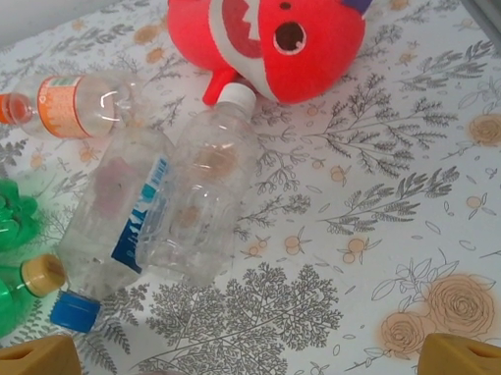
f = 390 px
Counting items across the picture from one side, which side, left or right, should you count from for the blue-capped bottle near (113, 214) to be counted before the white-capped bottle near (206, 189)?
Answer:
left
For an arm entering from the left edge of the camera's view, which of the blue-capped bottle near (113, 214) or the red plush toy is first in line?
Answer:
the blue-capped bottle
